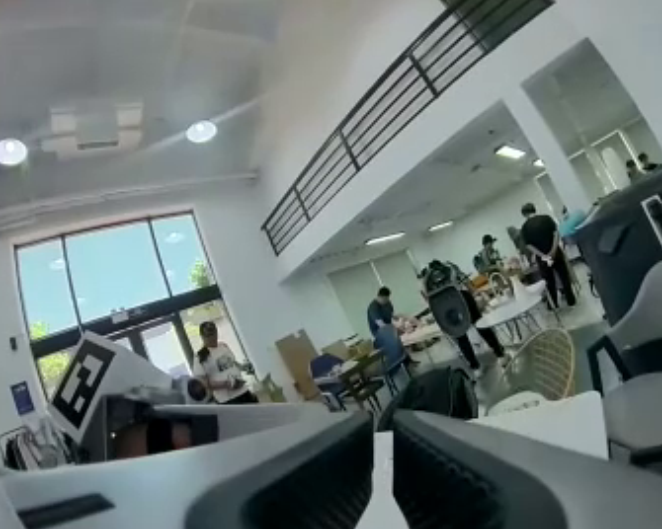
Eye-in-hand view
the spot at pixel (x=182, y=58) distance from lens	4.01 meters
3D distance between the spot at pixel (x=234, y=14) and the spot at pixel (x=155, y=97)	1.85 meters
measured depth of the spot at pixel (x=283, y=231)	5.77 meters
